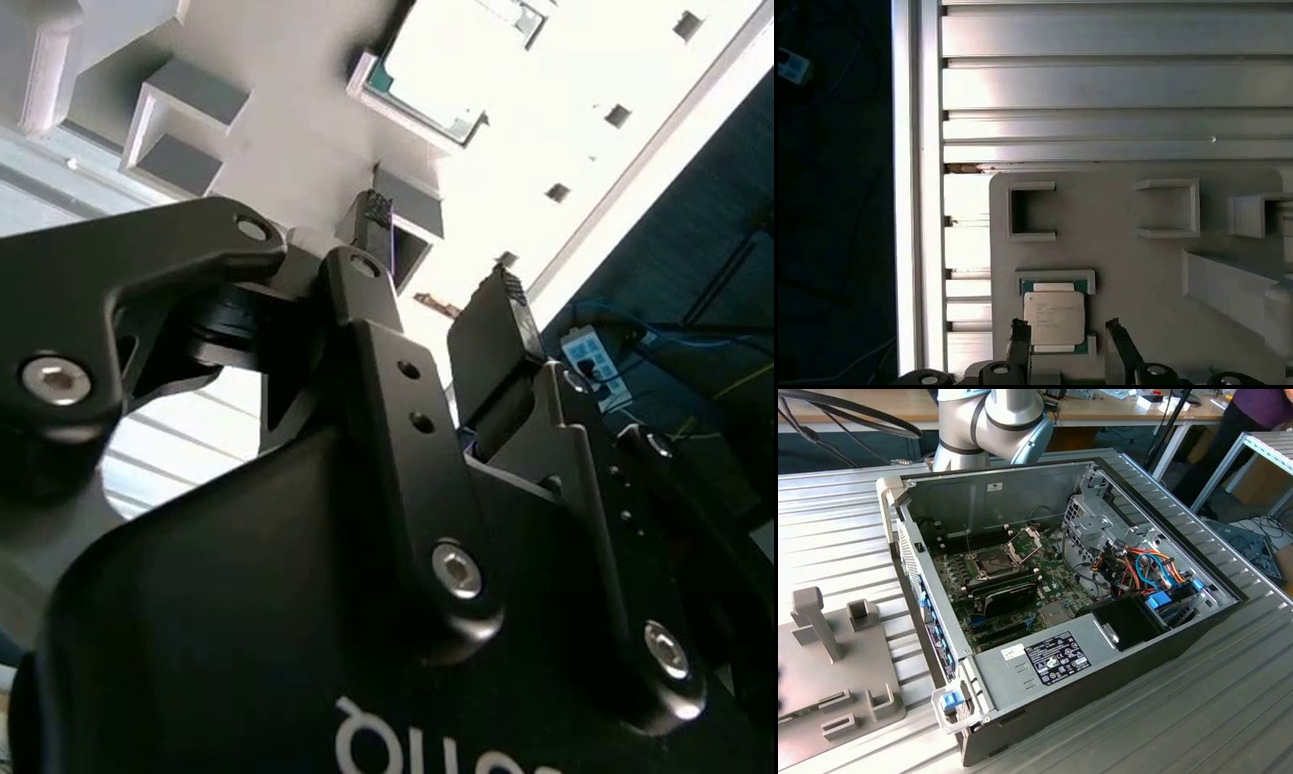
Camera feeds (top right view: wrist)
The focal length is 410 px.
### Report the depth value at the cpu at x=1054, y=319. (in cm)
Approximately 28.6 cm.

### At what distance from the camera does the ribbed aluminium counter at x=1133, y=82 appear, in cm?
Approximately 31.0 cm.

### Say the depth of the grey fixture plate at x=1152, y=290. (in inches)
Approximately 11.8 in.

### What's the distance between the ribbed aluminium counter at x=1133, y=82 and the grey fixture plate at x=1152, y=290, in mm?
Approximately 156 mm.

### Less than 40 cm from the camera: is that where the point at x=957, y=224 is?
Yes.

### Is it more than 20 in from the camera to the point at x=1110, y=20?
No.

